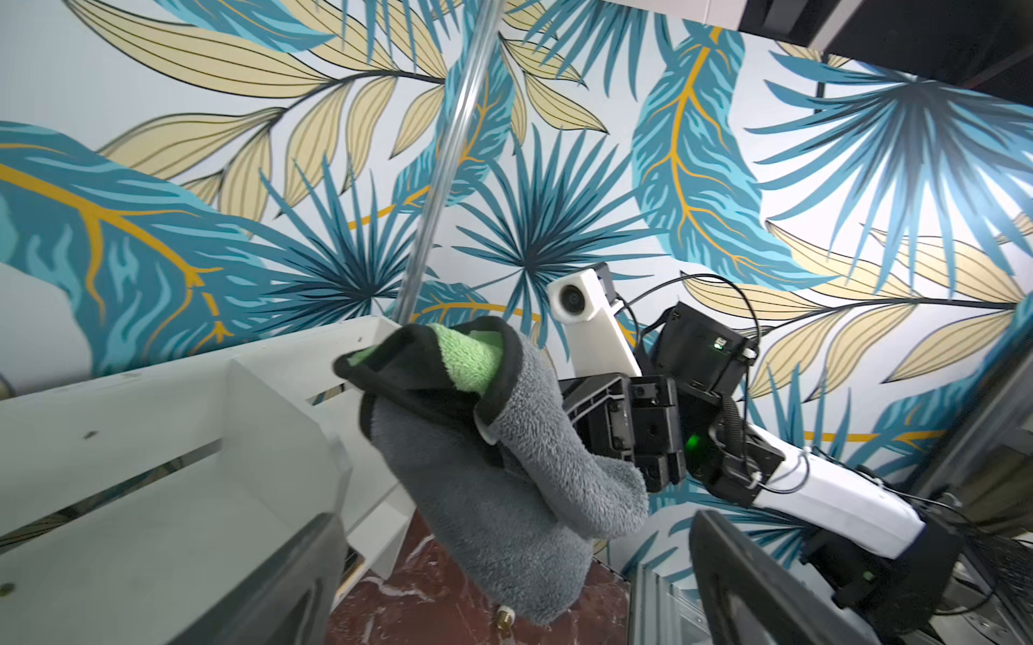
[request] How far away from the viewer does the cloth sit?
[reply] 17.8 centimetres
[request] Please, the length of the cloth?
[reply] 15.1 centimetres
